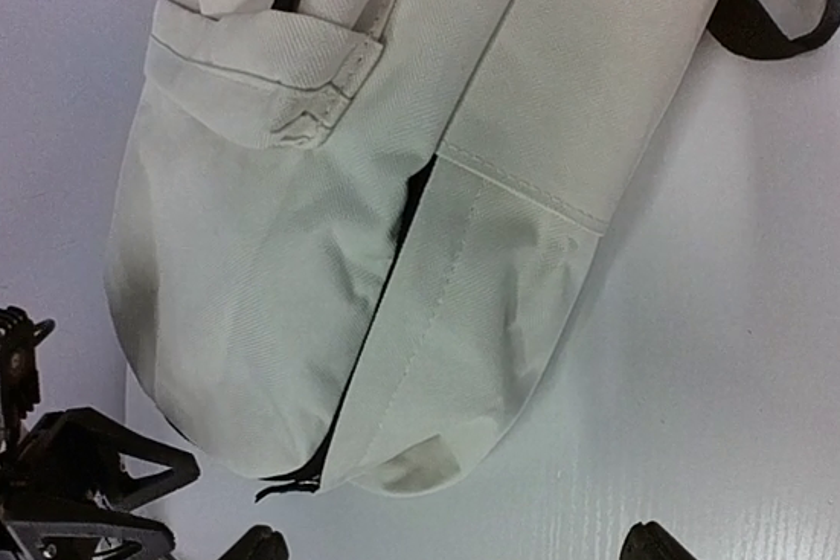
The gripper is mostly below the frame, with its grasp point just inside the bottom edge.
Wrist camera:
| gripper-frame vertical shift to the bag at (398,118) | up by 2.6 in |
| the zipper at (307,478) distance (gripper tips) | 5.0 in |
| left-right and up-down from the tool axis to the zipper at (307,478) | left by 2.5 in; down by 2.8 in |
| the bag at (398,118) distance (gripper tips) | 4.4 in |
